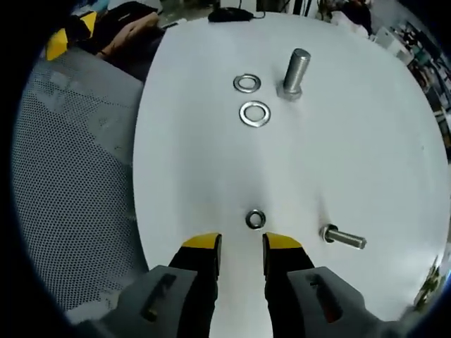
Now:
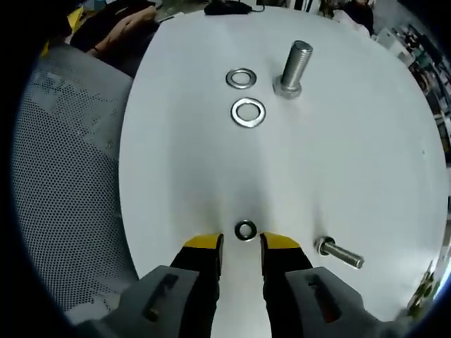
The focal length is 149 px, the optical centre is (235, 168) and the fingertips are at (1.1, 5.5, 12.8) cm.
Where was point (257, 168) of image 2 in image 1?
[263, 165]
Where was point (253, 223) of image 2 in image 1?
[263, 213]
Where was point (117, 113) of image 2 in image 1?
[126, 115]
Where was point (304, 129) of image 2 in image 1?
[305, 128]
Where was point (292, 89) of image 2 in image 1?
[294, 91]
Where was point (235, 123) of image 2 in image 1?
[243, 123]
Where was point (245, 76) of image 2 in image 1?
[251, 81]
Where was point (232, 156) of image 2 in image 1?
[240, 154]
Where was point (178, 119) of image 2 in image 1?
[189, 120]
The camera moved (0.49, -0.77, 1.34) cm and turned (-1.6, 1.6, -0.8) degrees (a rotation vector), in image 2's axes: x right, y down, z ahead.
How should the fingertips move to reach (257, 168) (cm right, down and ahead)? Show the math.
Same point in image 1: (263, 165)
Lens distortion: small
Without the rotation = (263, 165) rotated by (1.6, -1.6, 0.8) degrees = (259, 161)
Shift in y = 161 - 168 = -7 px, too small to triangulate
Depth: about 13.7 cm
Right of the camera = (x - centre x) * depth / focal length = (257 - 235) * 13.7 / 149 = 2.0 cm
Down from the camera = (y - centre y) * depth / focal length = (168 - 168) * 13.7 / 149 = 0.0 cm
Offset = (right, down, depth) - fingertips = (2.0, 0.0, 13.7) - (1.1, 5.5, 12.8) = (0.9, -5.5, 0.9) cm
Would the fingertips close on that exact spot? no
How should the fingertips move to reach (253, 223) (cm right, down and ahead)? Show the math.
Same point in image 1: (263, 213)
Lens distortion: too large to triangulate
Depth: about 12.7 cm
Right of the camera: about 1.6 cm
Down from the camera: about 5.0 cm
Offset = (right, down, depth) - fingertips = (1.6, 5.0, 12.7) - (1.1, 5.5, 12.8) = (0.5, -0.5, -0.1) cm
Would the fingertips close on that exact spot? yes
